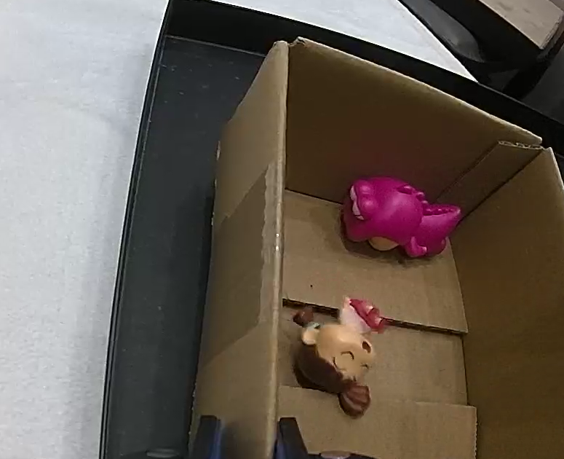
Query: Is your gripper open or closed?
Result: Open
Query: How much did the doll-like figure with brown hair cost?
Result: Can't tell from the photo.
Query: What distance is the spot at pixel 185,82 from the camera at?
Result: About 31.2 cm.
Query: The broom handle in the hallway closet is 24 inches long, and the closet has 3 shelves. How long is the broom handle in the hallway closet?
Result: The broom handle is 24 inches long.
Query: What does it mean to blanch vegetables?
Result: Boil them briefly, then chill in ice water.
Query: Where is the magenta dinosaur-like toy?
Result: It is inside the open cardboard box.
